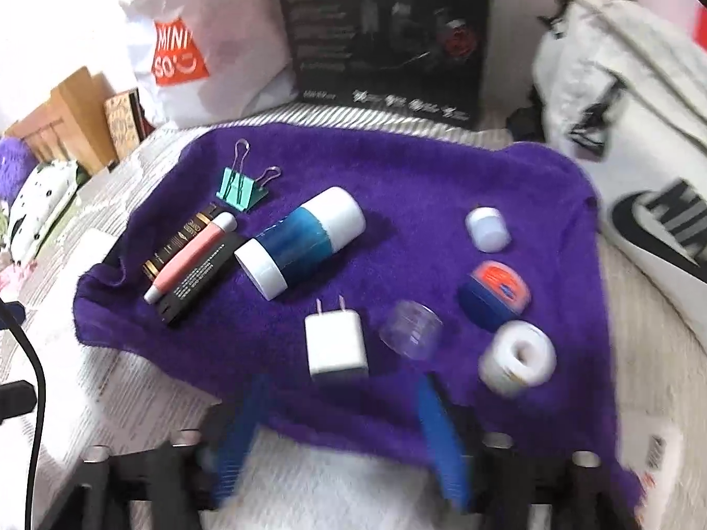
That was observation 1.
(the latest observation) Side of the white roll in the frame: right.
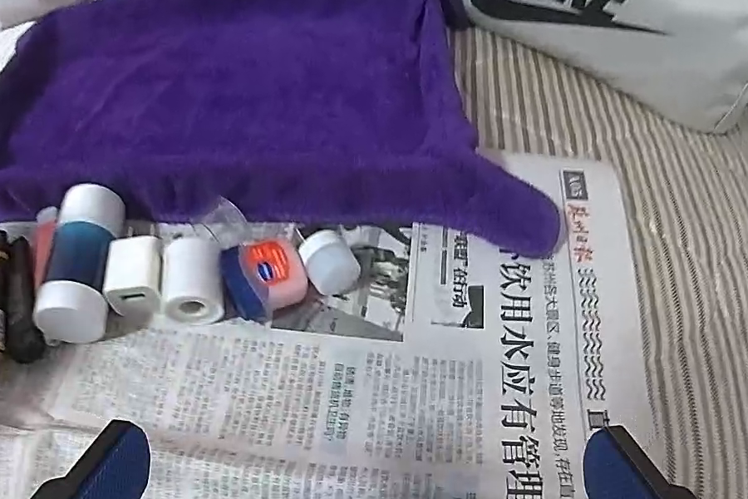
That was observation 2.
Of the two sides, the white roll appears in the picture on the left.
